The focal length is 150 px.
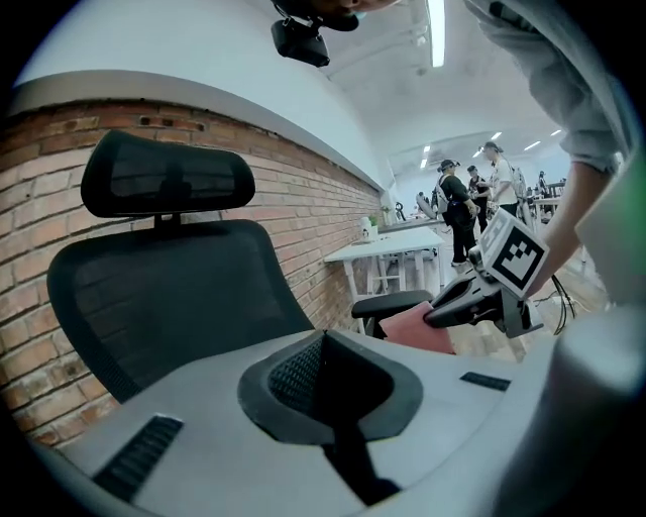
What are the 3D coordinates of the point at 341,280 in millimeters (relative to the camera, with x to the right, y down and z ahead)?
(113, 186, 1119)

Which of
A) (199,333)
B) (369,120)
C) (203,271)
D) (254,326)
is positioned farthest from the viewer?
(369,120)

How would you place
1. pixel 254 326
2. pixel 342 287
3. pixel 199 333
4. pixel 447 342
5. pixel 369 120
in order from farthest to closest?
pixel 369 120
pixel 342 287
pixel 254 326
pixel 199 333
pixel 447 342

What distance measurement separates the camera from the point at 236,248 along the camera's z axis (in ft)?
1.27

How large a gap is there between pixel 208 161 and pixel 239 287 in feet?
1.06

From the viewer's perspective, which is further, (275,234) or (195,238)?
(275,234)

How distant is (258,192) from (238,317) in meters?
0.52

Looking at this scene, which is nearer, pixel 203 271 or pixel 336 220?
pixel 203 271

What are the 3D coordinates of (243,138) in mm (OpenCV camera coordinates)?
(-380, -536, 535)

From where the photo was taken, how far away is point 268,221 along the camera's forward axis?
62.6 cm

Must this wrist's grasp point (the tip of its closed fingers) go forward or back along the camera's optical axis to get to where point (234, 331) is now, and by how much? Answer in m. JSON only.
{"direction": "forward", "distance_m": 0.176}

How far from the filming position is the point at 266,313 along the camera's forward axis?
0.38m

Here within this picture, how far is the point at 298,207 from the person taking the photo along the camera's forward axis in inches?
32.16

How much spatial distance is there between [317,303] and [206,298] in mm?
621

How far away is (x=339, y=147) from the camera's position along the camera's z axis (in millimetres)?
1127

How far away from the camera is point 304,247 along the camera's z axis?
80.8 centimetres

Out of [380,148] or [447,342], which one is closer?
[447,342]

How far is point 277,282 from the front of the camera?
0.46 metres

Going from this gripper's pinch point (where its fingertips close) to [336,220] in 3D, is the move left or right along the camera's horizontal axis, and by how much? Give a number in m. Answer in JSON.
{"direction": "right", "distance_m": 0.074}

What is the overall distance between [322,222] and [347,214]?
1.813 ft

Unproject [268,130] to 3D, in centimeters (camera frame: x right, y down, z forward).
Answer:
(-31.2, -67.7, 64.6)

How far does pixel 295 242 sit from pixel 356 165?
129.6 cm

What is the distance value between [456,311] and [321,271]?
0.77m

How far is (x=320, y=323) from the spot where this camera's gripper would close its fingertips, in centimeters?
77.9

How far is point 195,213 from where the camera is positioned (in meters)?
0.37

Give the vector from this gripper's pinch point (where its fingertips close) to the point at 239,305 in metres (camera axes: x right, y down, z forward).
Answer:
(-0.220, 0.068, 0.217)

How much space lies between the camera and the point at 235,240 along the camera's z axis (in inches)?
15.61
